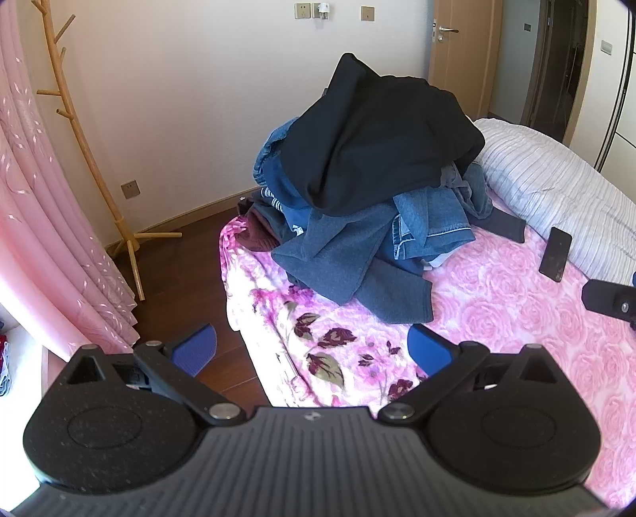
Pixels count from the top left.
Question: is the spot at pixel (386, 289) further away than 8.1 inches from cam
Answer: Yes

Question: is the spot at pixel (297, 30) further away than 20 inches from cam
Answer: Yes

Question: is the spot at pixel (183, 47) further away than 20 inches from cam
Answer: Yes

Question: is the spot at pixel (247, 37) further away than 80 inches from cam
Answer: No

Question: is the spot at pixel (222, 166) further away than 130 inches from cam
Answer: No

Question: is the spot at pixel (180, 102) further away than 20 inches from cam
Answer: Yes

